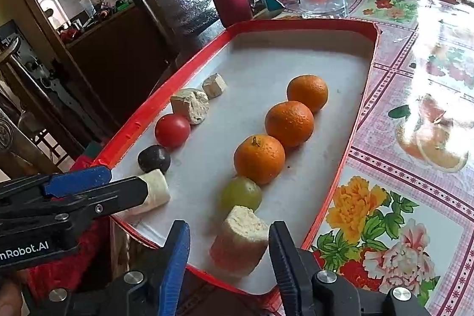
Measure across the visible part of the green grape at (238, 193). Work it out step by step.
True span ≈ 2.6 cm
Opposite edges: (220, 195), (261, 192)
Span in pixels = sqrt((261 - 220)^2 + (195 - 192)^2) = 41 px
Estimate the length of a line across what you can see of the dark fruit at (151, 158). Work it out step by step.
True span ≈ 2.9 cm
Opposite edges: (137, 157), (170, 160)
Span in pixels = sqrt((170 - 137)^2 + (160 - 157)^2) = 33 px
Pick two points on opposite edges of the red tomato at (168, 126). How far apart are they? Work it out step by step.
True span ≈ 3.1 cm
Opposite edges: (160, 118), (183, 142)
Span in pixels = sqrt((183 - 160)^2 + (142 - 118)^2) = 33 px
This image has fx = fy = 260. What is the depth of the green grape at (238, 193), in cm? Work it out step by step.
Depth = focal length * true span / span in pixels = 260 * 2.6 / 41 = 16.5 cm
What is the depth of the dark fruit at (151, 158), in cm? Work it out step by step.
Depth = focal length * true span / span in pixels = 260 * 2.9 / 33 = 22.8 cm
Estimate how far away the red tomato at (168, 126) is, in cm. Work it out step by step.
Depth = focal length * true span / span in pixels = 260 * 3.1 / 33 = 24.4 cm
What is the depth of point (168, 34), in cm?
68.4
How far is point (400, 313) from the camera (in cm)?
5.4
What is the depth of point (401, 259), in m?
0.12
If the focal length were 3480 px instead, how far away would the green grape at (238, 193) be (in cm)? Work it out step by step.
Depth = focal length * true span / span in pixels = 3480 * 2.6 / 41 = 220.7 cm
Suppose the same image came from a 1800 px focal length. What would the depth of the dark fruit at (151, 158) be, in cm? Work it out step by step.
Depth = focal length * true span / span in pixels = 1800 * 2.9 / 33 = 158.2 cm
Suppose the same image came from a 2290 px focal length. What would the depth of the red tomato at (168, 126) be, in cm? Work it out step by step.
Depth = focal length * true span / span in pixels = 2290 * 3.1 / 33 = 215.1 cm
